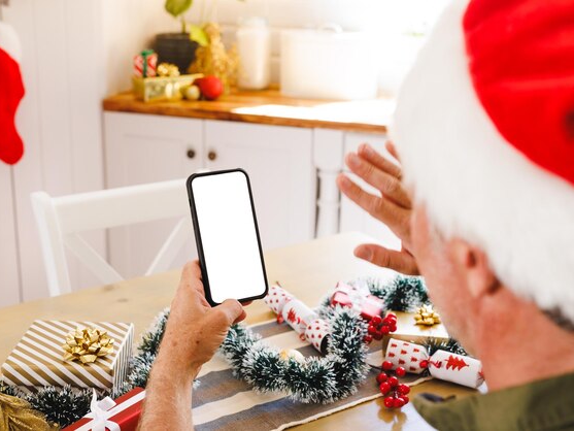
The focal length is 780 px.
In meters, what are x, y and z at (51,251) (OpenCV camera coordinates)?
(-0.45, 0.07, 1.50)

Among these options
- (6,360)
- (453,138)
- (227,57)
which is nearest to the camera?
(453,138)

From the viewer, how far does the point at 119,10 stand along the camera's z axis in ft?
8.76

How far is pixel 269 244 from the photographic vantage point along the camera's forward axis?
2.59m

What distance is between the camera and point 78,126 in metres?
2.57

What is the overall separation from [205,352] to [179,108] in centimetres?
167

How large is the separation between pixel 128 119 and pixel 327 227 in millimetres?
754

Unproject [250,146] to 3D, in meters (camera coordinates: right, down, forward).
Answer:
(-0.11, -0.22, 2.47)

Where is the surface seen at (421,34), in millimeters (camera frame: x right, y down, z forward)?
(459, -615, 2669)

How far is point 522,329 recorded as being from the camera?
1.93ft

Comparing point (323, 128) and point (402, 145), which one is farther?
point (323, 128)

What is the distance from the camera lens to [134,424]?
0.92 metres

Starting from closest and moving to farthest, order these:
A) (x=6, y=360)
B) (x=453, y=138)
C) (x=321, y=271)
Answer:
(x=453, y=138), (x=6, y=360), (x=321, y=271)

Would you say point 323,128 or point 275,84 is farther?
point 275,84

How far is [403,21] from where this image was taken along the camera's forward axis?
2.77 meters

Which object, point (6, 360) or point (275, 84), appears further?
point (275, 84)

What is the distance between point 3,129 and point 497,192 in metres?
1.97

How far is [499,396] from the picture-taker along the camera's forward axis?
576 millimetres

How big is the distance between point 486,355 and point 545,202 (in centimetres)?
15

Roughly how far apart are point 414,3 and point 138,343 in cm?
196

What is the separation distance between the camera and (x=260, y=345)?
3.55ft

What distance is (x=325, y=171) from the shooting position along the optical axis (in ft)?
7.90

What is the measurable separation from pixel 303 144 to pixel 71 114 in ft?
2.53
